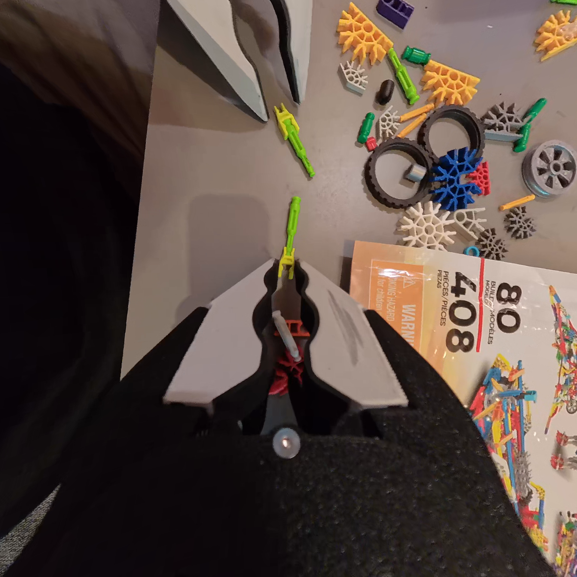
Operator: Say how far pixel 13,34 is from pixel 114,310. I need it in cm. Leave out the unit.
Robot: 28.2
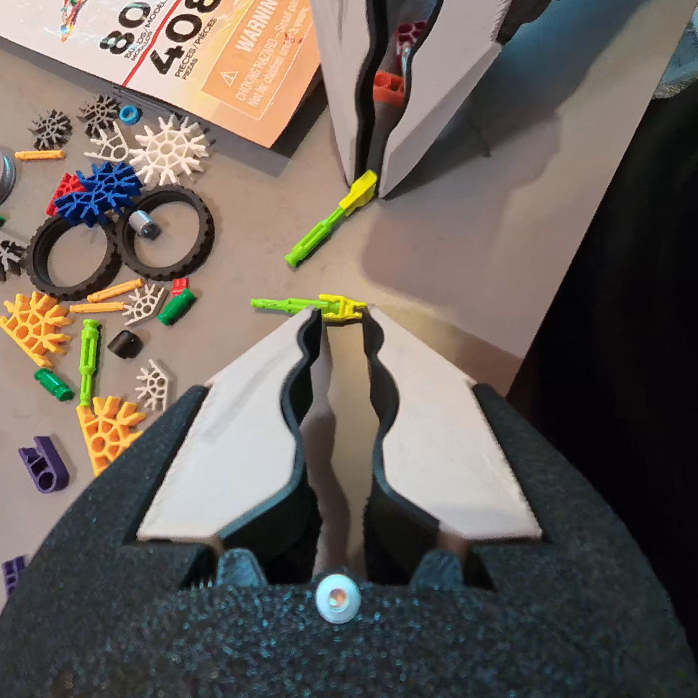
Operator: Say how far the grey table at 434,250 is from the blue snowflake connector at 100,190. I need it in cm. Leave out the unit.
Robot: 15.0
